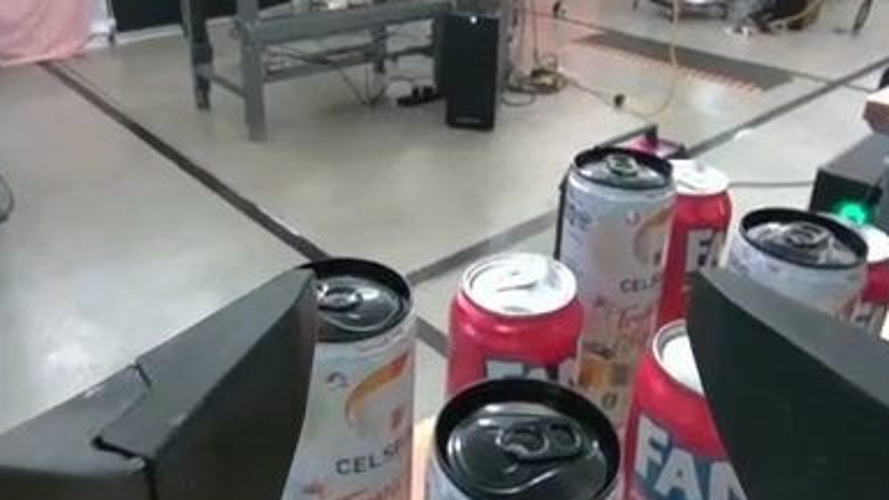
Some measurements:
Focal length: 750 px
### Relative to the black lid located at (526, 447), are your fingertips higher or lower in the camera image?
Higher

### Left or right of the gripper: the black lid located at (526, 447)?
Right

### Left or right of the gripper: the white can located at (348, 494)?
Left

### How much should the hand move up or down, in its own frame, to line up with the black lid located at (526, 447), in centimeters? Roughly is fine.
Down: 9 centimeters

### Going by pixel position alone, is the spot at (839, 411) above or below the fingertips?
Below

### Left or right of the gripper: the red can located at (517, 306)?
Right

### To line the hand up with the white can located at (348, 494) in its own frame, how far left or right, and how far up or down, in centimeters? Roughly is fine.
Left: 5 centimeters and down: 15 centimeters

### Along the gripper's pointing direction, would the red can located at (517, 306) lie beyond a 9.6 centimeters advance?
Yep

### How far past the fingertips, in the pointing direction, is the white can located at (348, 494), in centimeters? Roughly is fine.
13 centimeters

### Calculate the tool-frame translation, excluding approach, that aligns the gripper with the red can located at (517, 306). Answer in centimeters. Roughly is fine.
Right: 2 centimeters and down: 12 centimeters

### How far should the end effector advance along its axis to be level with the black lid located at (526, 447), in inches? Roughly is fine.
3 inches

